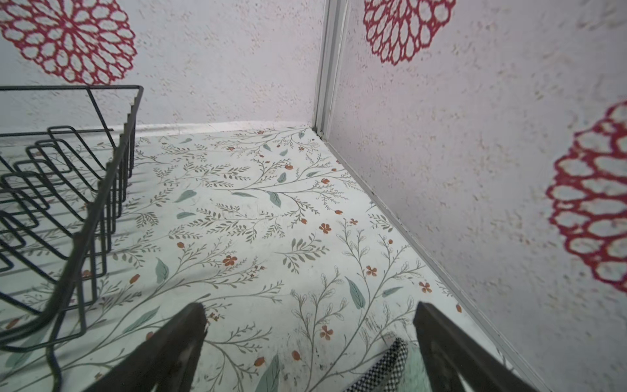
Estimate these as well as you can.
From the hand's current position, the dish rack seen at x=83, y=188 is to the left.
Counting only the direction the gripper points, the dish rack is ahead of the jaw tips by 22.2 centimeters.
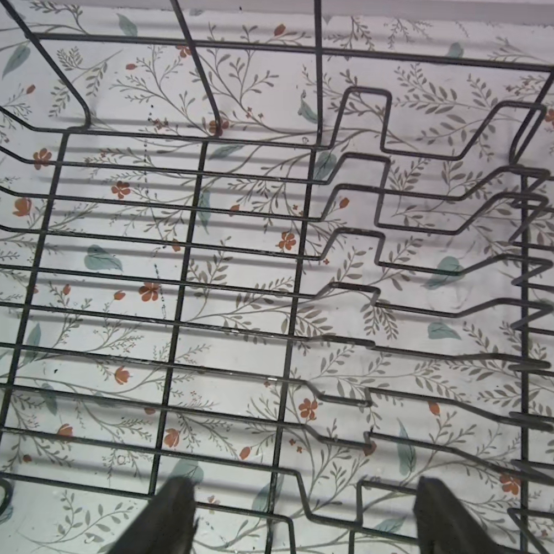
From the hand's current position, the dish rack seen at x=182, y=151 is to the left.
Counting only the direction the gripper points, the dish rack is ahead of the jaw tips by 25.0 centimeters.
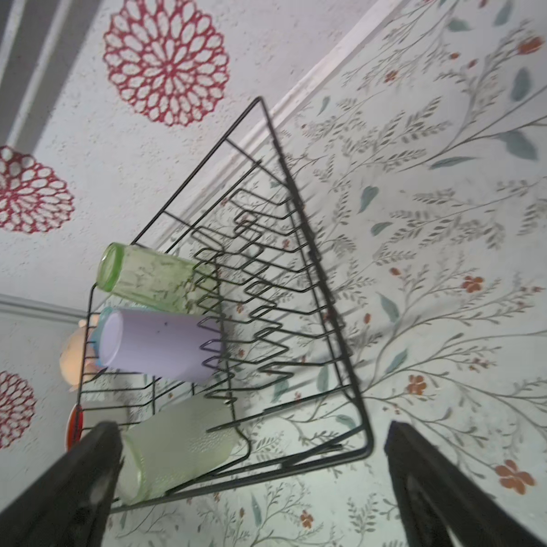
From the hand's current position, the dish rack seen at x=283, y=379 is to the right.
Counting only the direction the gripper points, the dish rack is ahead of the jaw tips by 18.1 centimeters.
